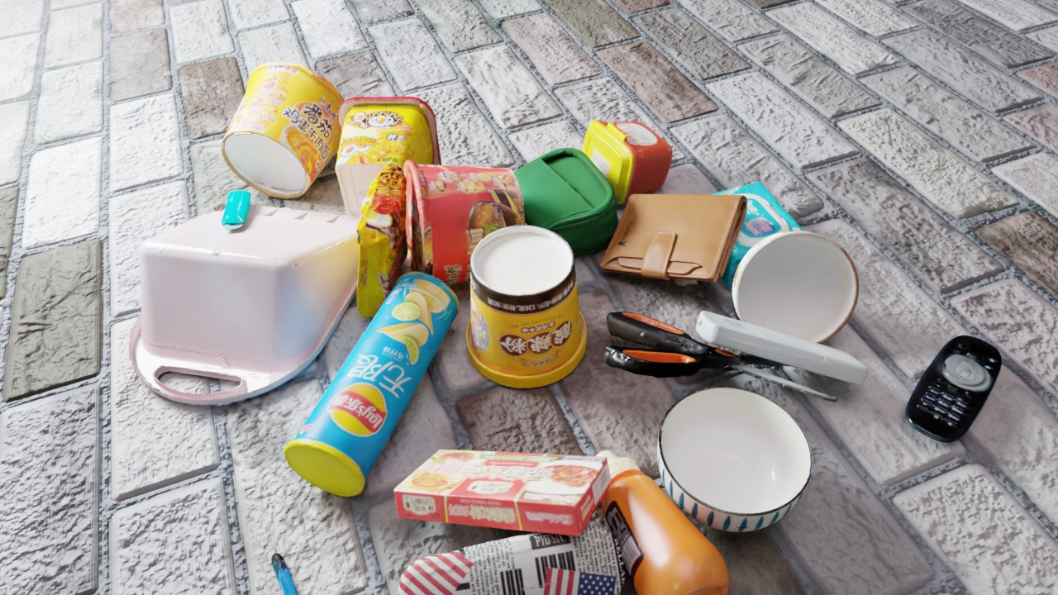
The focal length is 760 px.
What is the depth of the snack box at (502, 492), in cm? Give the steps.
Opposite edges: (395, 487), (602, 498)
True size ≈ 15.9 cm
Apparent size = √((602 - 395)² + (498 - 487)²) = 207 px
Distance = focal length × true size / apparent size = 760 × 15.9 / 207 = 58.4 cm
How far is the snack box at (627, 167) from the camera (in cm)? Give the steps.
Opposite edges: (582, 150), (672, 151)
True size ≈ 10.7 cm
Apparent size = √((672 - 582)² + (151 - 150)²) = 90 px
Distance = focal length × true size / apparent size = 760 × 10.7 / 90 = 90.4 cm
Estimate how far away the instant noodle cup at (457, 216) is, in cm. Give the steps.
Opposite edges: (453, 165), (453, 285)
True size ≈ 12.5 cm
Apparent size = 285 - 165 = 120 px
Distance = focal length × true size / apparent size = 760 × 12.5 / 120 = 79.2 cm
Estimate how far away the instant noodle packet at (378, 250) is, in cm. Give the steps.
Opposite edges: (379, 171), (378, 310)
True size ≈ 14.0 cm
Apparent size = √((379 - 378)² + (310 - 171)²) = 139 px
Distance = focal length × true size / apparent size = 760 × 14.0 / 139 = 76.5 cm
